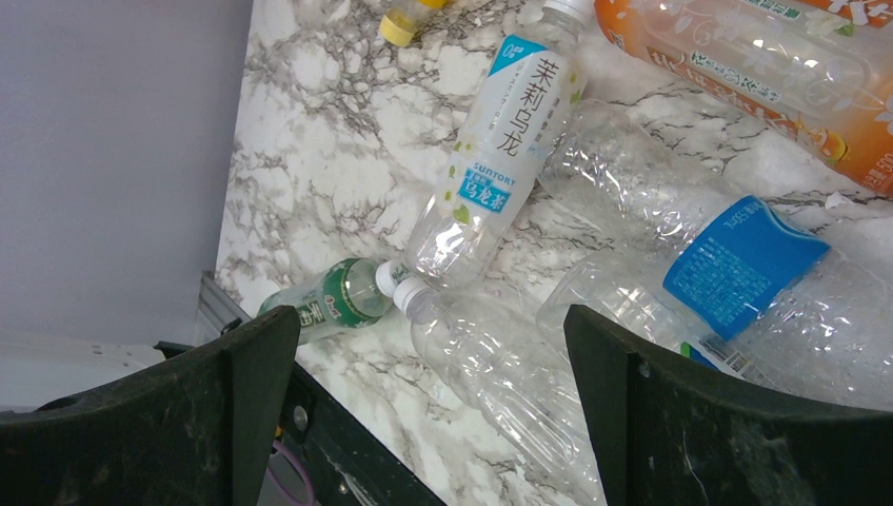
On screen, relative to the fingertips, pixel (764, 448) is lower.
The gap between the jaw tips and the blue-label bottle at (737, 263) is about 14 centimeters.
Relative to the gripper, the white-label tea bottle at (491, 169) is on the right.
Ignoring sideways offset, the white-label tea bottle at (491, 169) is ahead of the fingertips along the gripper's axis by 15 centimeters.
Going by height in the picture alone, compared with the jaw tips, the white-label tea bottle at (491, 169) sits higher.
